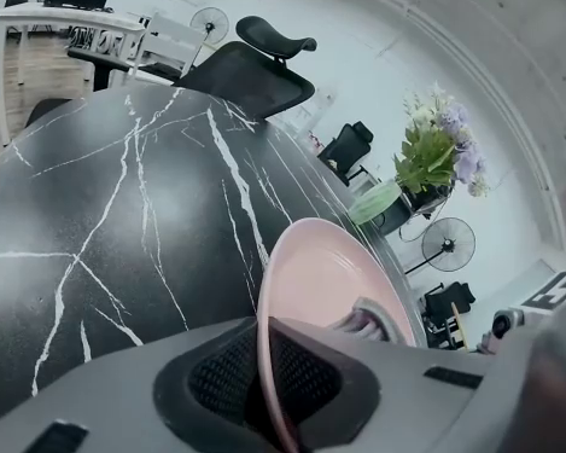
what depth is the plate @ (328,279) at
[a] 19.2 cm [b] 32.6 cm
a
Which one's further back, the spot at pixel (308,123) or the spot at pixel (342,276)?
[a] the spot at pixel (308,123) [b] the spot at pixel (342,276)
a
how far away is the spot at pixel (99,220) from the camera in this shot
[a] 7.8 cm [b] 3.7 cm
a
